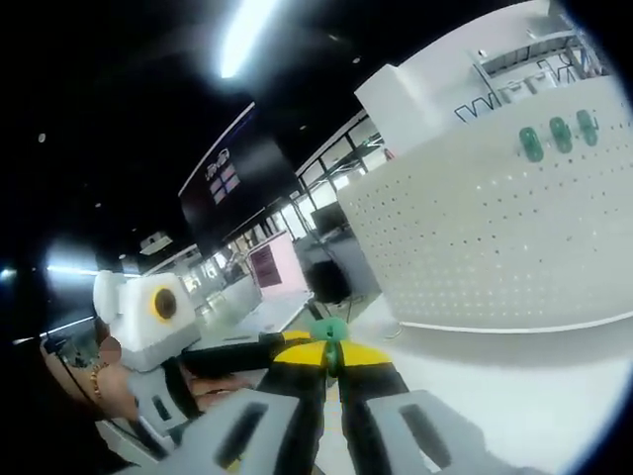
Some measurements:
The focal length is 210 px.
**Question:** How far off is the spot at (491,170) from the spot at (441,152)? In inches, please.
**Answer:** 3.1 in

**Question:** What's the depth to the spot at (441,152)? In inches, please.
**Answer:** 9.9 in

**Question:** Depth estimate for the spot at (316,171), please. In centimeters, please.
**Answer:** 509.0 cm

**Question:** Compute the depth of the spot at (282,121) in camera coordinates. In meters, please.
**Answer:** 2.833 m

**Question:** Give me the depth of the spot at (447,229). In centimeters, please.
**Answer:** 30.0 cm

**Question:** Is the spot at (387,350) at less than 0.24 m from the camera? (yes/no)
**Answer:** No

